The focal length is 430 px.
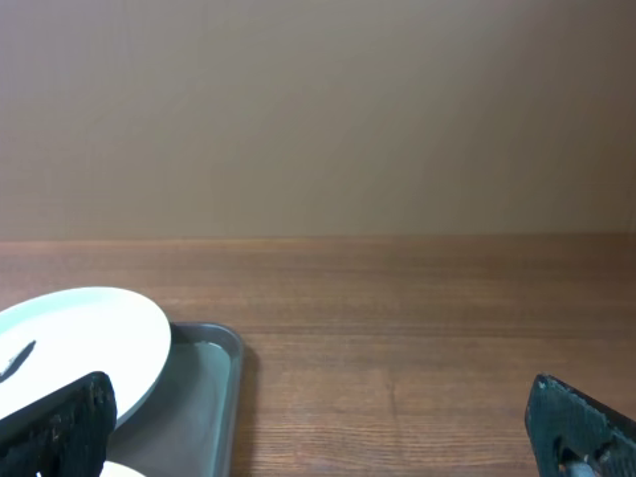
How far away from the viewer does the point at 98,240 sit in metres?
0.62

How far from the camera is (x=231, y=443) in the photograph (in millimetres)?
302

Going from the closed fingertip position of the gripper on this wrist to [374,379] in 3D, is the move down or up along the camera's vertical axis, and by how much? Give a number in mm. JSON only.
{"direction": "down", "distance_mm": 86}

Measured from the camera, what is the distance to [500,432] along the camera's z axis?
316mm

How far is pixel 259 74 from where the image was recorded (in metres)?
0.53

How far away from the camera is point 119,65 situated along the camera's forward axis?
1.714 ft

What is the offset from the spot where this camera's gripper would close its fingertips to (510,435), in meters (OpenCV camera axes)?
(0.142, 0.111, 0.219)

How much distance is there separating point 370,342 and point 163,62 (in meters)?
0.41

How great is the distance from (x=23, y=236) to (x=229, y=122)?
35.0 centimetres

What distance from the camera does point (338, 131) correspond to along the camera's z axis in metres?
0.56

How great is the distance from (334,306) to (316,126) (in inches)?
9.42

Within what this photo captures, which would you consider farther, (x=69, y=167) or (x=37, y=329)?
(x=69, y=167)

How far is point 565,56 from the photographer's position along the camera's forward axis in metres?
0.53

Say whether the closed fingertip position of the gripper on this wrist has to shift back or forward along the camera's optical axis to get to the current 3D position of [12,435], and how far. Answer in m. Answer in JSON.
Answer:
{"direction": "back", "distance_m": 0.030}

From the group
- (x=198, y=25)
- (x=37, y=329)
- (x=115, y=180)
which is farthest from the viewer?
(x=115, y=180)

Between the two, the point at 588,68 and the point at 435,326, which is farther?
the point at 588,68

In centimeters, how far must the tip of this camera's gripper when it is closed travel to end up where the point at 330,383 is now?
28.2

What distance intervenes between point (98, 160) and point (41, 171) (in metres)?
0.08

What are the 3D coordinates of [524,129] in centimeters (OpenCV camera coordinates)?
(27.4, -14.5, 56.7)

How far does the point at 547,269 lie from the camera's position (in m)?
0.54

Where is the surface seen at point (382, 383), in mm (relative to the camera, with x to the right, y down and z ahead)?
(54, 123, 363)

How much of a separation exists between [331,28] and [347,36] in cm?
2.1

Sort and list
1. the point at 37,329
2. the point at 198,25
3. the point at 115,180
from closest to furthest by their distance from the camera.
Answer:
the point at 37,329 < the point at 198,25 < the point at 115,180

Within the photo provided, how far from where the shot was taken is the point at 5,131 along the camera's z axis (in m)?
0.56

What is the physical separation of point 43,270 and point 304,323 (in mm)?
348

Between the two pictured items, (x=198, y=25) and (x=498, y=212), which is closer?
(x=198, y=25)

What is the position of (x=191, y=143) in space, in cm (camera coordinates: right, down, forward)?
(-16.6, -12.5, 56.6)
